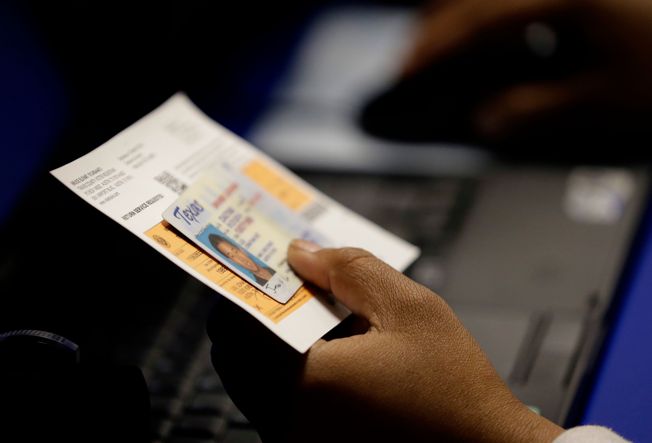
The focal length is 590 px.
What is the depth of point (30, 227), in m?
0.213
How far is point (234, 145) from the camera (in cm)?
24.8
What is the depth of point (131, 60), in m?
0.301
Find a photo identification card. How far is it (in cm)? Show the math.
Location: (243, 228)
Opposite edges: (191, 186), (302, 280)
Apparent span = √((302 - 191)² + (280 - 186)²) = 145 px
Real span ≈ 5.3 cm
Distance from the camera = focal length × real span / apparent span = 590 × 5.3 / 145 = 21.6 cm
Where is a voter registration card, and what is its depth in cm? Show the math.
Location: (226, 211)
Opposite edges: (96, 148), (403, 268)
Apparent span = √((403 - 96)² + (268 - 148)²) = 330 px
Real span ≈ 12.1 cm
Distance from the camera = focal length × real span / apparent span = 590 × 12.1 / 330 = 21.6 cm
